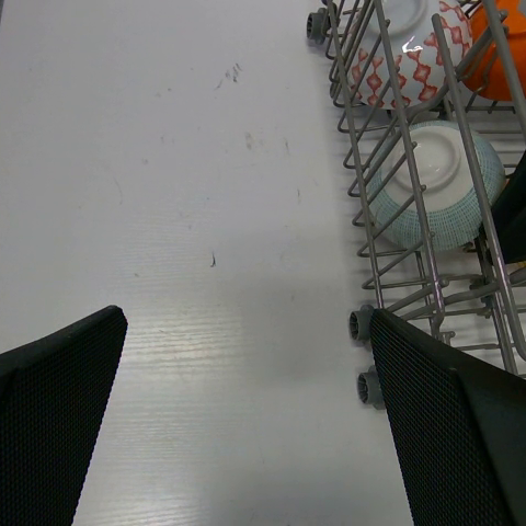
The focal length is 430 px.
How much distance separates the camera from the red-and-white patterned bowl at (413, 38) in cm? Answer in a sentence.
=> I'd estimate 35.2 cm.
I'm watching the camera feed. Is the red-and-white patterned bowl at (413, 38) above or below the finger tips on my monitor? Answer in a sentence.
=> The red-and-white patterned bowl at (413, 38) appears above the finger tips in the image.
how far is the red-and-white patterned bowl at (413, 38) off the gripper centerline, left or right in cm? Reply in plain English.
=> 12.7 cm to the right to line up with the red-and-white patterned bowl at (413, 38).
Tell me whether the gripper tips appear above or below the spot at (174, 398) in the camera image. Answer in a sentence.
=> In the camera image, the gripper tips are above the spot at (174, 398).
